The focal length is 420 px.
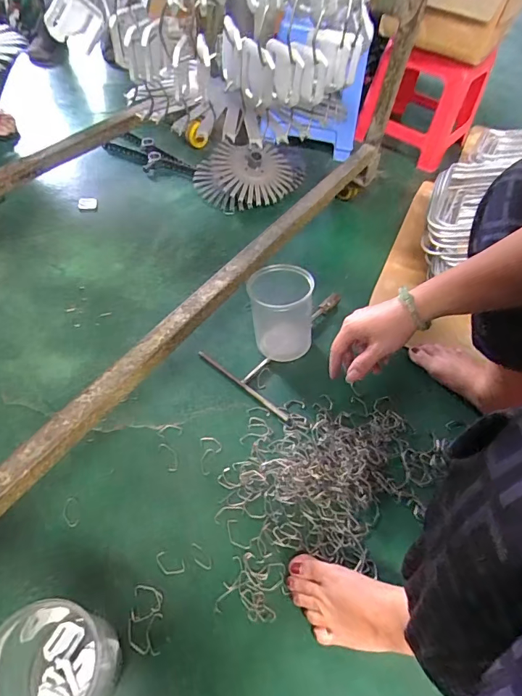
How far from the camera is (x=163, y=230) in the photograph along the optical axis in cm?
93.9

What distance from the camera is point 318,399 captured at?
69.8 cm

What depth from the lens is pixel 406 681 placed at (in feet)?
1.515

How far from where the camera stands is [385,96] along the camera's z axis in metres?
0.877

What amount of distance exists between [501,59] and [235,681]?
1.750 meters

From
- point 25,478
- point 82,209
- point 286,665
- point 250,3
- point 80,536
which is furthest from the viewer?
point 82,209

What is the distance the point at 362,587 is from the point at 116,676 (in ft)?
0.950

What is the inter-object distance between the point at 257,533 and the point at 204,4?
554 mm

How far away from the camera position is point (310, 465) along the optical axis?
0.618 metres

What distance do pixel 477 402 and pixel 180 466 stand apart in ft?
1.597

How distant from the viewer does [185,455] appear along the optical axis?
24.32 inches

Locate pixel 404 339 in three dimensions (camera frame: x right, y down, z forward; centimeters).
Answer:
(15.5, -0.9, 45.2)

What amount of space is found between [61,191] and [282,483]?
85.3cm

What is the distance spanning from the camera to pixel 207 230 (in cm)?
96.1

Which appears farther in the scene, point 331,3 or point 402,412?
point 402,412

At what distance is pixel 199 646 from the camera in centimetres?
48.2

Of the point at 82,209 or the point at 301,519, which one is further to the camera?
the point at 82,209

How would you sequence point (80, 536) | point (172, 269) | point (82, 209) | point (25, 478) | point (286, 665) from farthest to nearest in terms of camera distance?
1. point (82, 209)
2. point (172, 269)
3. point (80, 536)
4. point (286, 665)
5. point (25, 478)

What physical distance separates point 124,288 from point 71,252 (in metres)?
0.169

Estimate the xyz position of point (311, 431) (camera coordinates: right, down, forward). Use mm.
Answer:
(80, 131, 658)

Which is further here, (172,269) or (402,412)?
(172,269)

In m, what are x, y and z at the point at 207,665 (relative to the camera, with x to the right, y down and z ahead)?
(-0.060, 0.359, 0.471)

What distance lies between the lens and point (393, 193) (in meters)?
1.148
